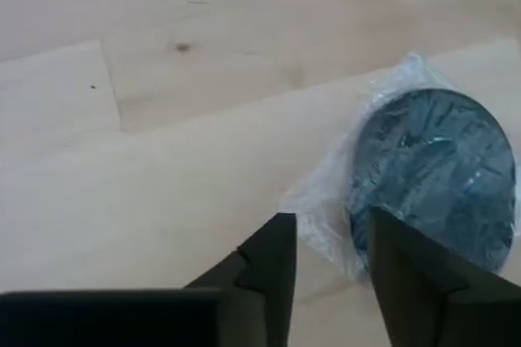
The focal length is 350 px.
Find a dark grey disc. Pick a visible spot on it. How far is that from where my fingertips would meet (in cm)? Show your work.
Where the fingertips would meet: at (330, 219), depth ≈ 11.0 cm
Dark grey disc: at (434, 164), depth ≈ 15.7 cm
Forward = object depth - fingertip depth = 15.7 - 11.0 = 4.7 cm
Right of the fingertips ≈ 5.2 cm
Down from the fingertips ≈ -1.7 cm
Total distance = sqrt(forward^2 + right^2 + down^2) = sqrt(4.7^2 + 5.2^2 + (-1.7)^2) = 7.2 cm
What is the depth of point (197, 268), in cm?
16.3
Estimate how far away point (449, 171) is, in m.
0.157
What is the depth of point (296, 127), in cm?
16.9
